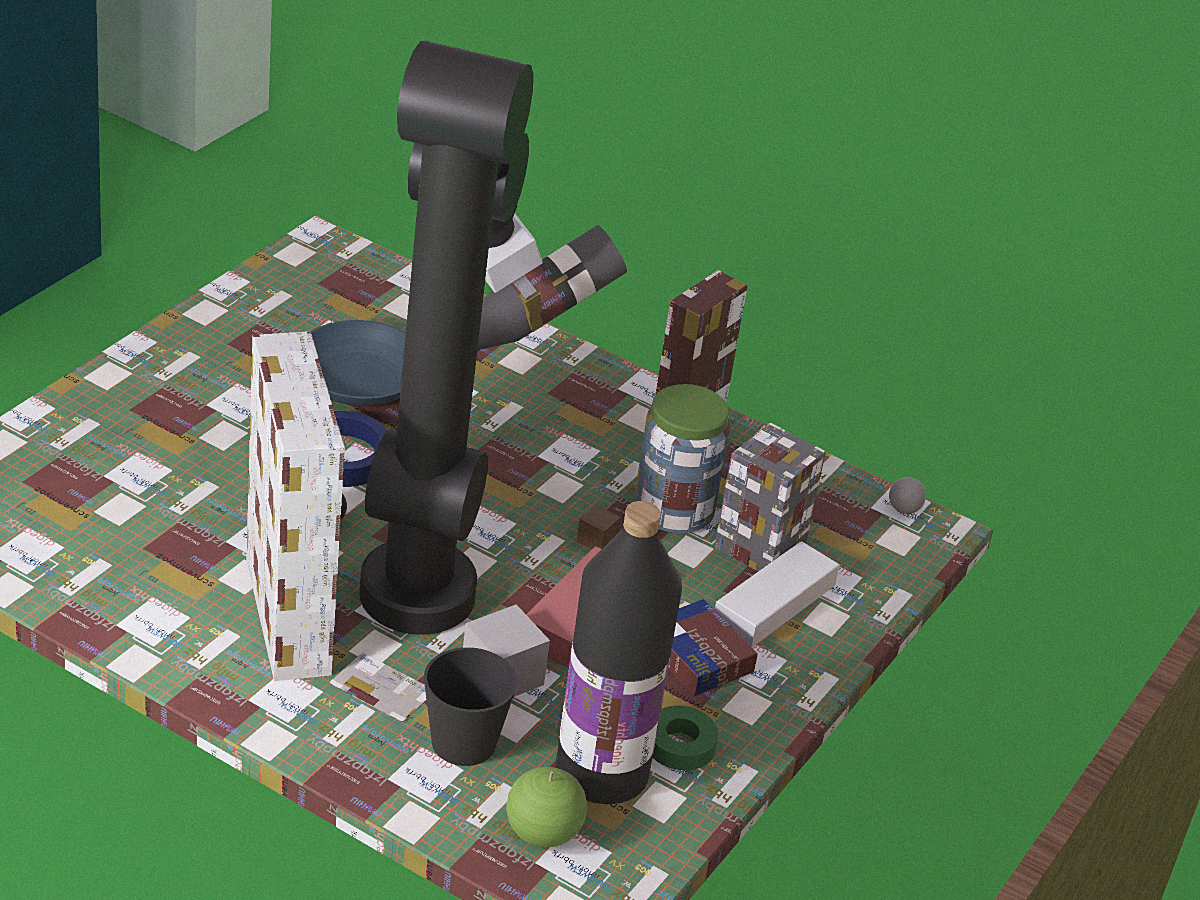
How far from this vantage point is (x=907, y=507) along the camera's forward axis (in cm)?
254.2

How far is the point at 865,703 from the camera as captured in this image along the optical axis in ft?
11.703

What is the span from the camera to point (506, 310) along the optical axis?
2.488m

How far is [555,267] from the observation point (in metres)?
2.500

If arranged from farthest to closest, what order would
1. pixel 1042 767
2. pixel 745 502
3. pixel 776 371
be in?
pixel 776 371
pixel 1042 767
pixel 745 502

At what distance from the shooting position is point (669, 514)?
8.109 feet

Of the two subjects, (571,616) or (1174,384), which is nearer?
(571,616)

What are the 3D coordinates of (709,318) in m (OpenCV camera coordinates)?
(0.116, -0.139, 2.514)

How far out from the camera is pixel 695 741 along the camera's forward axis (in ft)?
7.294

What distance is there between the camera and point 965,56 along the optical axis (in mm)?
5274

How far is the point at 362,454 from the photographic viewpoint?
2540 millimetres

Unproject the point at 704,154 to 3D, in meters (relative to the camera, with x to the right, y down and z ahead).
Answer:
(0.212, -0.599, 4.805)

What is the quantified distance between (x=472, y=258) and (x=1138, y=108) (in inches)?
132.88

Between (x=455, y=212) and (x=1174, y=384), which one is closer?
(x=455, y=212)

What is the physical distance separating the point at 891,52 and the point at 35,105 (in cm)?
207.8

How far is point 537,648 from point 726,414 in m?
0.347

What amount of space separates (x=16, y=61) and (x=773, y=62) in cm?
186.7
